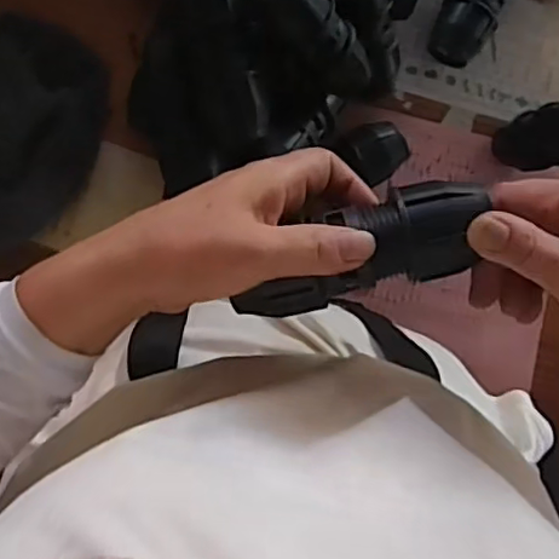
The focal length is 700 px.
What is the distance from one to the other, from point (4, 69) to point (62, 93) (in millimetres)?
44

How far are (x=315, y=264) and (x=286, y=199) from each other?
0.122 ft

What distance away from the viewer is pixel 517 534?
28.2cm

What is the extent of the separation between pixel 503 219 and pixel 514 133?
26.1 centimetres

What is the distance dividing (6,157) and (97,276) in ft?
0.766

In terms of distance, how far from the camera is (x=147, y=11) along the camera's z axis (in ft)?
1.685

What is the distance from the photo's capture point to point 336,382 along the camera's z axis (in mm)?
347

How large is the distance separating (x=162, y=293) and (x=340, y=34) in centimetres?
24.1

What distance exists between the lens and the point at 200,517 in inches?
10.42

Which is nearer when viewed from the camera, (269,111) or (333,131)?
(269,111)

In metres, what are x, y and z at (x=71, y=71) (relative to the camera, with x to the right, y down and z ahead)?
(-0.154, -0.154, 0.497)

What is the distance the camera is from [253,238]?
293 mm

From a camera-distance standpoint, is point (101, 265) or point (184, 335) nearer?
point (101, 265)

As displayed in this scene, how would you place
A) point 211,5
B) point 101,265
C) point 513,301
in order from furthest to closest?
point 211,5, point 513,301, point 101,265

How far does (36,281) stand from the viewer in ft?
1.006

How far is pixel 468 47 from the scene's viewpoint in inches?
20.83

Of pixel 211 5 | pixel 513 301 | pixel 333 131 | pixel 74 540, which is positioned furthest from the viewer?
pixel 333 131

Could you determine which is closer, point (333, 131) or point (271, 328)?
point (271, 328)

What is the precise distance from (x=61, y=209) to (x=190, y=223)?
0.800ft

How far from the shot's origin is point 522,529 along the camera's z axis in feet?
0.932

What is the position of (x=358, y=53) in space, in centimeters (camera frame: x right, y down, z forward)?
(5.5, -15.8, 46.7)

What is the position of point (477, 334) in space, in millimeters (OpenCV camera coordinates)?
(157, 40, 568)

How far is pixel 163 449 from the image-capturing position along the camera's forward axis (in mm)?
294
